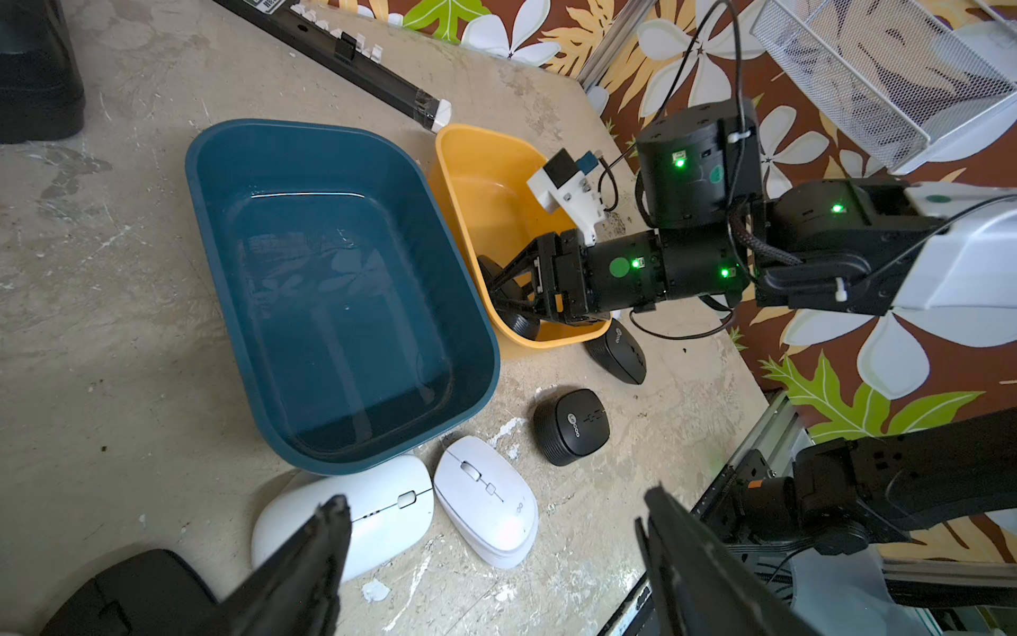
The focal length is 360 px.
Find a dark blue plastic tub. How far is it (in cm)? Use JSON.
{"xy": [329, 286], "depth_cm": 29.8}
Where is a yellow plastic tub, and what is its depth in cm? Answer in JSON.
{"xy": [484, 182], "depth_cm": 45.3}
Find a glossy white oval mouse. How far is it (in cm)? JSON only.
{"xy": [380, 506], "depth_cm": 22.9}
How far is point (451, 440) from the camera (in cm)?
30.1
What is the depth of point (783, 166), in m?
0.60
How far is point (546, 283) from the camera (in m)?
0.28
